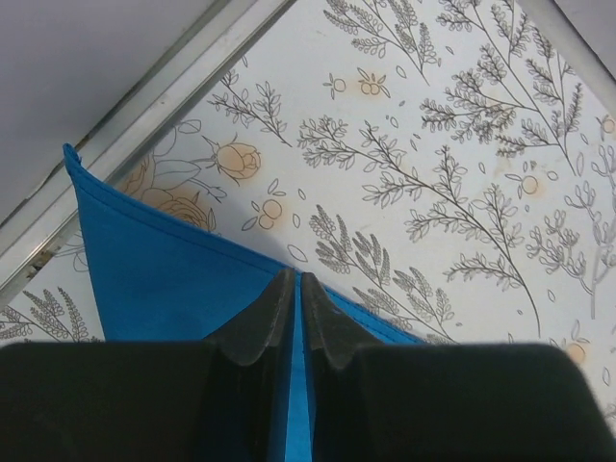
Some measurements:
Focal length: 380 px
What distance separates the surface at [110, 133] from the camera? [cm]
19.4 centimeters

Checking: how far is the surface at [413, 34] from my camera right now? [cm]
17.5 centimeters

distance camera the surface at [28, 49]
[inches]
6.8 inches

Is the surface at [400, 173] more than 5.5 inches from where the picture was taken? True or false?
true

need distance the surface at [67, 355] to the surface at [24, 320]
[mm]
160 millimeters

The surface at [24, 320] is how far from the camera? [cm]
15.7 centimeters

